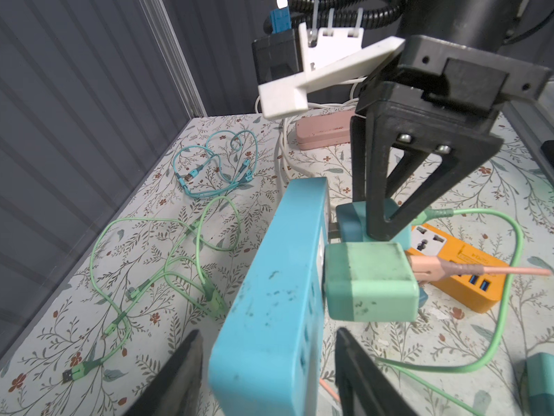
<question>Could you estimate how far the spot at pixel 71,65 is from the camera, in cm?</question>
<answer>39.7 cm, roughly.</answer>
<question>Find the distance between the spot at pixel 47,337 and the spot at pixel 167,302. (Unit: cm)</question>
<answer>Straight line: 17.9 cm.</answer>
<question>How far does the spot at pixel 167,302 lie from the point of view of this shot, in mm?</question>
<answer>321 mm.</answer>
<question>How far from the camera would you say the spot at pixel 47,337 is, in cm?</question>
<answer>Depth: 31.5 cm.</answer>
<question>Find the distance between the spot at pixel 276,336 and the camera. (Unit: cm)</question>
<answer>Depth: 7.6 cm.</answer>
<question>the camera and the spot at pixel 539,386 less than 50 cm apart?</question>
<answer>Yes.</answer>
